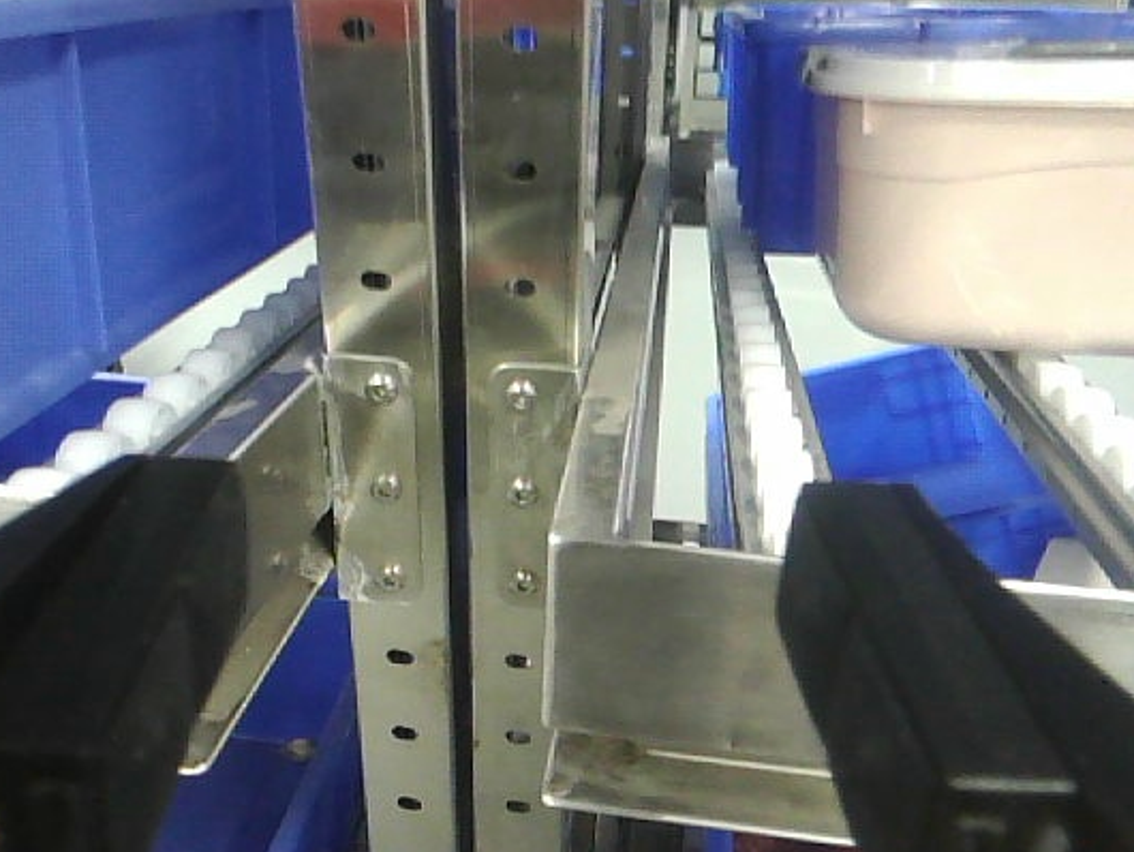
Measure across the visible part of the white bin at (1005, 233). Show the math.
Physical size ≈ 15.9 cm
Endpoints: (1005, 50), (1005, 347)
Size in pixels = 347 - 50 = 297 px
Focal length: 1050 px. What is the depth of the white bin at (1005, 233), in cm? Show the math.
Depth = focal length × physical size / size in pixels = 1050 × 15.9 / 297 = 56.2 cm
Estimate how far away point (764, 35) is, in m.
0.733
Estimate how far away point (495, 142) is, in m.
0.380
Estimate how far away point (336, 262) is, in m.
0.411
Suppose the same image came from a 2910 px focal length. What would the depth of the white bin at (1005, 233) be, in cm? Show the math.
Depth = focal length × physical size / size in pixels = 2910 × 15.9 / 297 = 155.8 cm
